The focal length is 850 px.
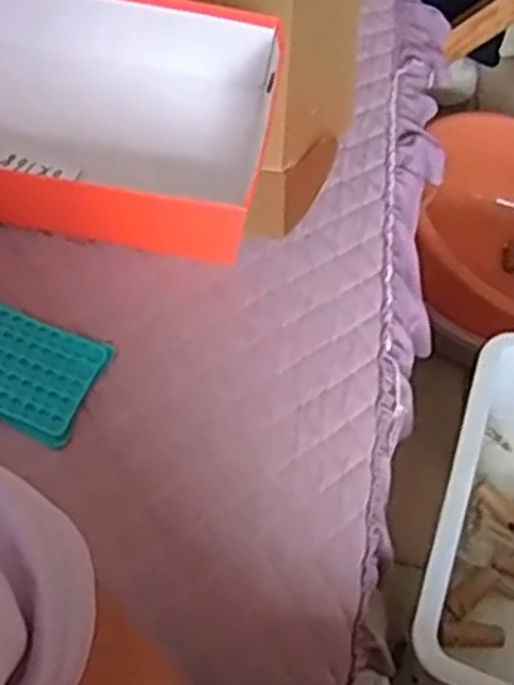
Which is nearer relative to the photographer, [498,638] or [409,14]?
[498,638]

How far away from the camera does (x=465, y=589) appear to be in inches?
29.14

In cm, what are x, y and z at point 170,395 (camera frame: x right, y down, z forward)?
(-6.8, 4.1, 65.4)

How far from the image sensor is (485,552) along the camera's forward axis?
766 millimetres

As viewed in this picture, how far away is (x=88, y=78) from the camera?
700mm

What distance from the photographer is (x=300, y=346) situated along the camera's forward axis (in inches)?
27.27

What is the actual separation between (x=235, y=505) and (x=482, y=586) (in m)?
0.25

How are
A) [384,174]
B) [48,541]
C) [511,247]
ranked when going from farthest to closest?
[511,247], [384,174], [48,541]

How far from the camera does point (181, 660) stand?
0.57m

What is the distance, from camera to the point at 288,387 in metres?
0.68

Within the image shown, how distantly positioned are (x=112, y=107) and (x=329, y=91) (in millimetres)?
192

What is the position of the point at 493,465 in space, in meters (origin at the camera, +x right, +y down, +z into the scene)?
(0.208, 0.108, 0.792)

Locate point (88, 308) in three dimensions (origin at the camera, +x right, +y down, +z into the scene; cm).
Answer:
(-13.7, -2.8, 67.9)

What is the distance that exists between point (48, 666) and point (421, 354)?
0.55 metres

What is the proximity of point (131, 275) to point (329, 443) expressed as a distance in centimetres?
21.1

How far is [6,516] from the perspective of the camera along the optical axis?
1.053 ft

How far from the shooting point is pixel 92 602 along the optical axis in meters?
0.37

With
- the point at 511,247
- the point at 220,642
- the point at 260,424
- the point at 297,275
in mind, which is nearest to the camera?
the point at 220,642

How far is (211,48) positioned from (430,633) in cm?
48.5

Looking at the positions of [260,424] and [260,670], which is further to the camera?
[260,424]

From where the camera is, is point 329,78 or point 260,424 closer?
point 260,424

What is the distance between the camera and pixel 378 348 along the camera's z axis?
0.72m

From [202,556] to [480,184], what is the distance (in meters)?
0.78
